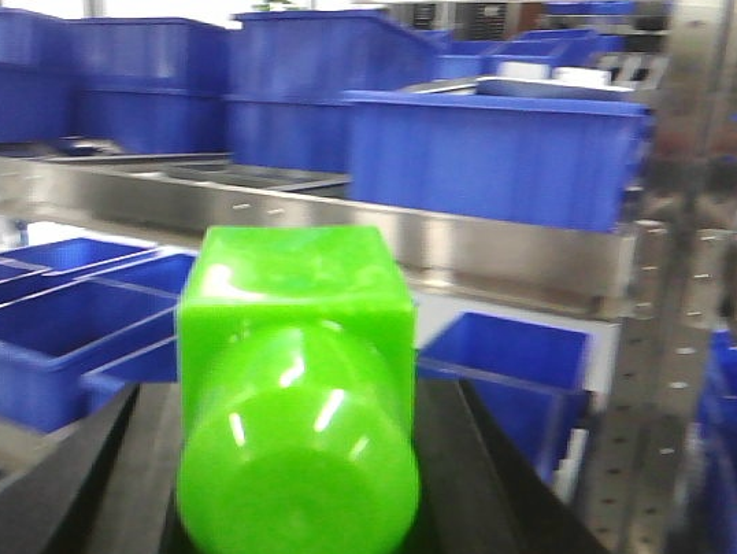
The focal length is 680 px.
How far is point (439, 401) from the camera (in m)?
0.11
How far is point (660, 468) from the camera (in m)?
0.92
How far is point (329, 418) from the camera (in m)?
0.08
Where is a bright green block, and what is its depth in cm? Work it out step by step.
Position in the image: (296, 332)
Edge pixels: (182, 409), (414, 409)
Span in the image = 414 - 182 = 232 px
True span ≈ 3.2 cm
Depth = focal length × true span / span in the image = 680 × 3.2 / 232 = 9.4 cm
